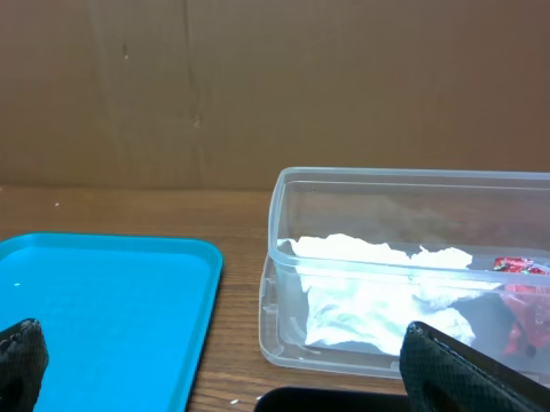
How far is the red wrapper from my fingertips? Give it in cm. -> Looks like 26.7 centimetres.
